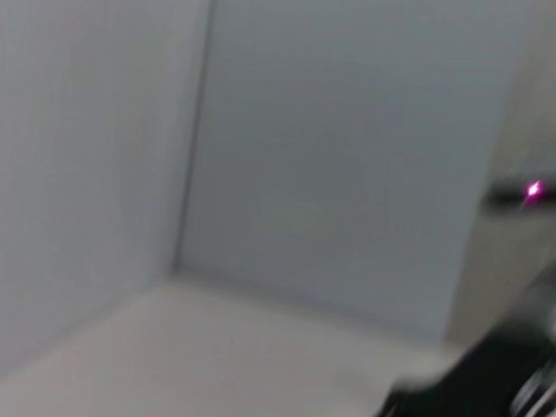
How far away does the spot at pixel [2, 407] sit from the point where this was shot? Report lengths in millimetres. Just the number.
468
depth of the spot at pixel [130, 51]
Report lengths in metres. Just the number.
0.541
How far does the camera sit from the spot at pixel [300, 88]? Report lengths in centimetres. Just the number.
67.9
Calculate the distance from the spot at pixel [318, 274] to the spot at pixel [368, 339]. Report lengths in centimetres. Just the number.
11.0
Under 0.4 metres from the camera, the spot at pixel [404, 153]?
No
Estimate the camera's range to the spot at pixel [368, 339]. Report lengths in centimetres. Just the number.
73.8
